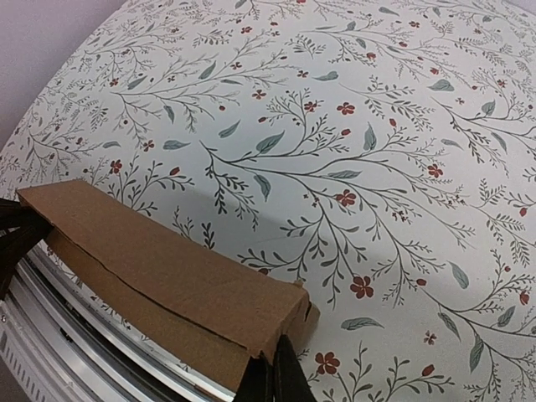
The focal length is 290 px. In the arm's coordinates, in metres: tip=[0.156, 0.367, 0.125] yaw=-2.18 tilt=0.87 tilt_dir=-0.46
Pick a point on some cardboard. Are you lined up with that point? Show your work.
Cardboard: pixel (136, 253)
Spot straight below the gripper: (300, 332)
Offset right in the picture: about -0.069 m
Offset up in the picture: about 0.040 m
Picture right, in the arm's axes = (cos(yaw), sin(yaw)) = (cos(-2.18), sin(-2.18)) = (-0.572, -0.820)
Picture up, in the arm's axes = (-sin(yaw), cos(yaw)) = (0.820, -0.572)
Move = offset right * picture right + offset up * picture up = -0.069 * (-0.572, -0.820) + 0.040 * (0.820, -0.572) = (0.072, 0.034) m
New position = tip + move = (0.156, 0.367) + (0.072, 0.034) = (0.228, 0.401) m
Distance to move = sqrt(0.072^2 + 0.034^2) = 0.080 m
Lined up (within 0.02 m)? 0.080 >= 0.02, so no
